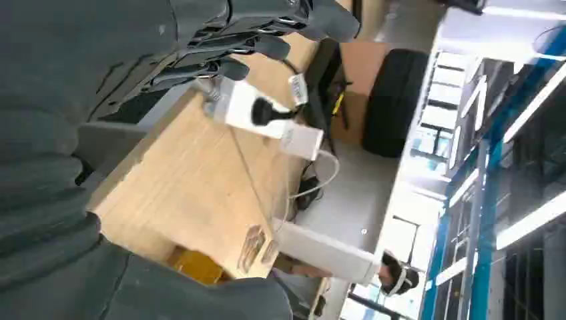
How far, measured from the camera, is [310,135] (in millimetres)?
493

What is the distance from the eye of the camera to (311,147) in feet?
1.608

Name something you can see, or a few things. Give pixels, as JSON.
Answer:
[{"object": "white power strip", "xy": [239, 109]}]

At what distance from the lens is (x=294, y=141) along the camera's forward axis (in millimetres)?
499

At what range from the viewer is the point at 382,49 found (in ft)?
2.559
